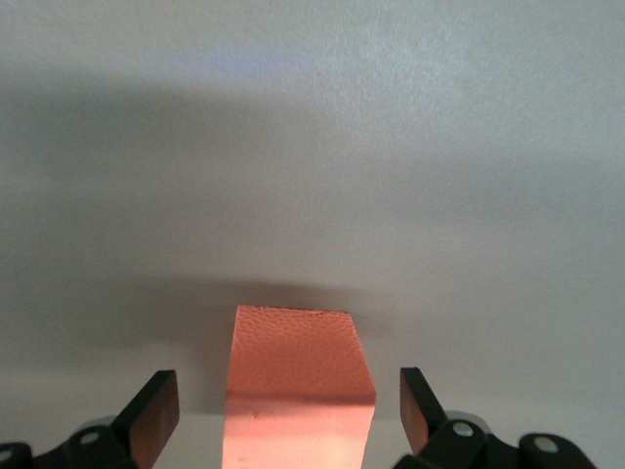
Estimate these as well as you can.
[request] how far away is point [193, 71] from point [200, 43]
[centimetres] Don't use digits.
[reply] one centimetre
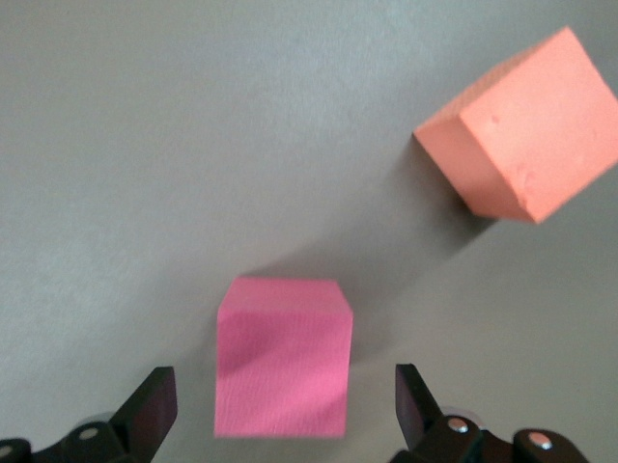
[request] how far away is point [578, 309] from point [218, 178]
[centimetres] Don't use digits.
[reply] twenty-four centimetres
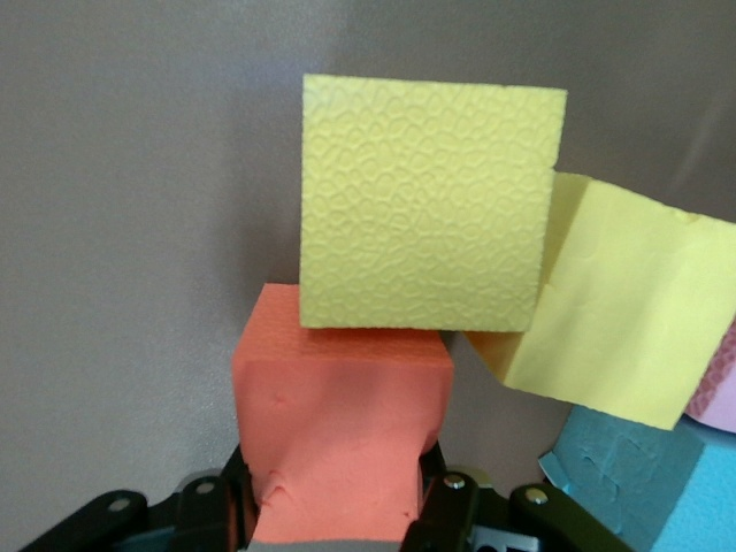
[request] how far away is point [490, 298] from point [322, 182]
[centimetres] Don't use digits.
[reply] five centimetres
